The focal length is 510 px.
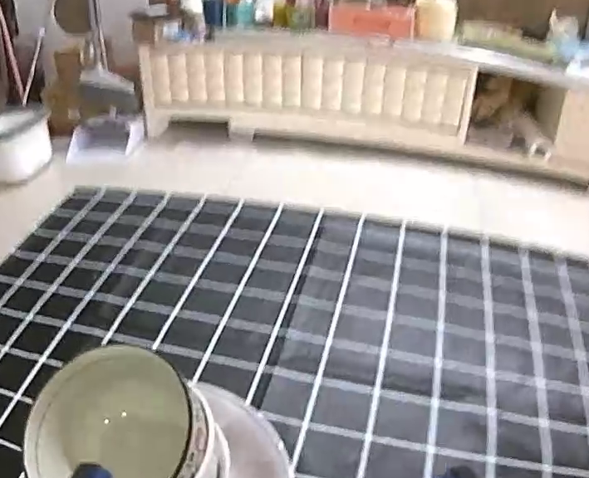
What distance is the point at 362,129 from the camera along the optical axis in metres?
1.766

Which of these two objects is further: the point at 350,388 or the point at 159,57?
the point at 159,57

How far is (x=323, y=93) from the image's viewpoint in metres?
1.731

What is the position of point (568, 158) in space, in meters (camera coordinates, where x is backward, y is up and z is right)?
(-1.677, 0.336, 1.004)

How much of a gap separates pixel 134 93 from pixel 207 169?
44.8cm

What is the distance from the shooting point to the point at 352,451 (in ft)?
1.212

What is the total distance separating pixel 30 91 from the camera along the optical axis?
2.051 metres

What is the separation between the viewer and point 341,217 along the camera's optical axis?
0.642 meters

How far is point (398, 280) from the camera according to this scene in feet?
1.783

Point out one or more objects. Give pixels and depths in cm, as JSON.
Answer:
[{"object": "long cream cabinet", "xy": [314, 84], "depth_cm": 171.8}, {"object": "white bucket", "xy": [7, 150], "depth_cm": 157.2}]

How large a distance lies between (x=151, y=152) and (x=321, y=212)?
1327mm

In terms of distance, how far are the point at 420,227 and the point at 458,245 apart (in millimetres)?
54

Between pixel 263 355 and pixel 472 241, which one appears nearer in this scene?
pixel 263 355

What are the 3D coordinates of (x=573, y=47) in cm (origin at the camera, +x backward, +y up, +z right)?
(-162.8, 77.3, 104.3)

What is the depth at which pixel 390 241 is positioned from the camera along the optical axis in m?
0.603

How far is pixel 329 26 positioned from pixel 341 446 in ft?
4.933

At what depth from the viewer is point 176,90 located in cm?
181.5

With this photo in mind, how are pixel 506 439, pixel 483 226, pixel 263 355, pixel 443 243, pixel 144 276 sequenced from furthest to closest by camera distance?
1. pixel 483 226
2. pixel 443 243
3. pixel 144 276
4. pixel 263 355
5. pixel 506 439
